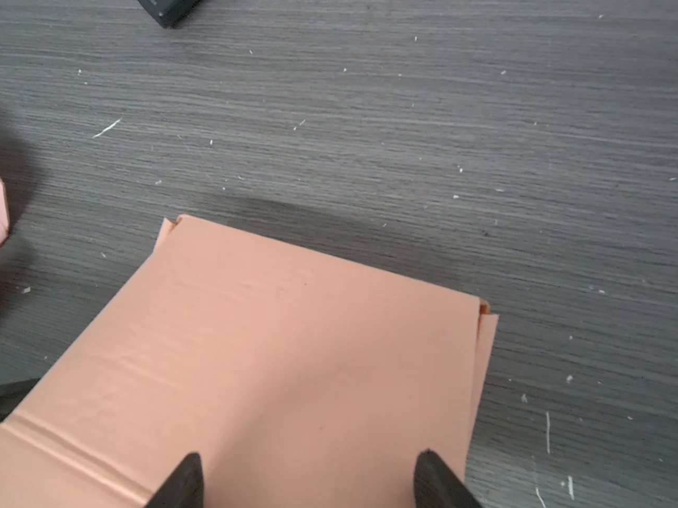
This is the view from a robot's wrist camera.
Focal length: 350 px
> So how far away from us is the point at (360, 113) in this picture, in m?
0.214
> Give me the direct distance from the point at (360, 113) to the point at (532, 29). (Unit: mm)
103
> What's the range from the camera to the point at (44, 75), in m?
0.259
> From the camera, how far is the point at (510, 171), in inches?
7.6
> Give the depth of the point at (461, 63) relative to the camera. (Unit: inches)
8.3
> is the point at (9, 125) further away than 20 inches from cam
no
